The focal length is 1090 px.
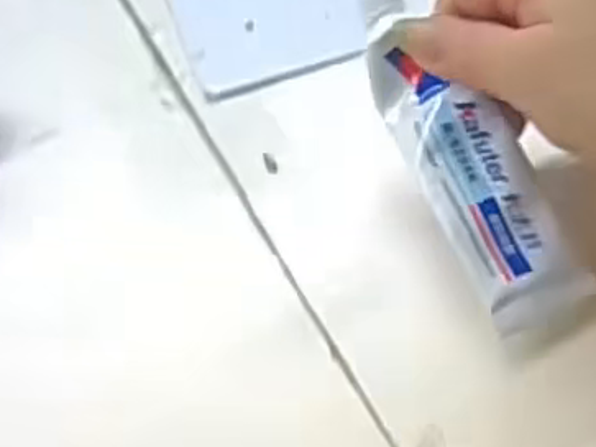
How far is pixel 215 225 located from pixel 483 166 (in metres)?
0.10

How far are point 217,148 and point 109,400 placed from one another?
104 millimetres

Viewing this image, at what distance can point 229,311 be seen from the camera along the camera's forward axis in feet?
1.20

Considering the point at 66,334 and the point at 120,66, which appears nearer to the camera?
the point at 66,334

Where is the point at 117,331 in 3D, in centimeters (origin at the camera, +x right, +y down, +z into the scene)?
(-5.8, 3.5, 36.7)

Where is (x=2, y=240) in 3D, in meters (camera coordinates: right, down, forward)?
(-0.103, 0.006, 0.401)

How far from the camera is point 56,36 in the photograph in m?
0.46

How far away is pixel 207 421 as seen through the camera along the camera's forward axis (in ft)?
1.11

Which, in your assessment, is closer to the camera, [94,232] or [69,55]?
[94,232]

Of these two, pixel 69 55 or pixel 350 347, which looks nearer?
pixel 350 347

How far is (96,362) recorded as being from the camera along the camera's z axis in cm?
36.0

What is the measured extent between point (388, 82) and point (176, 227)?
0.09 metres

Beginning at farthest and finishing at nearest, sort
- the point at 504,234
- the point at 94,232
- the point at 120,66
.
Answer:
the point at 120,66 > the point at 94,232 > the point at 504,234

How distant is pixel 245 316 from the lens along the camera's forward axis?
1.189 ft

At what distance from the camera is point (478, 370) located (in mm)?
334

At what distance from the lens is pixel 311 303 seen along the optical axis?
361 millimetres

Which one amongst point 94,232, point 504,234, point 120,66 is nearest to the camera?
point 504,234

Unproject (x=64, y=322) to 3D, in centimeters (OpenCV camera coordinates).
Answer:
(-7.6, 3.3, 37.3)

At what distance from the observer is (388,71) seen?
362 mm

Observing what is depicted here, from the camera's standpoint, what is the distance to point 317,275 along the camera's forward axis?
36.9cm

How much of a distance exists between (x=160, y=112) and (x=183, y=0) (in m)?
0.06

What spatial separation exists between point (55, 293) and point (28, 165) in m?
0.06

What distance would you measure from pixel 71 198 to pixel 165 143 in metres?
0.04
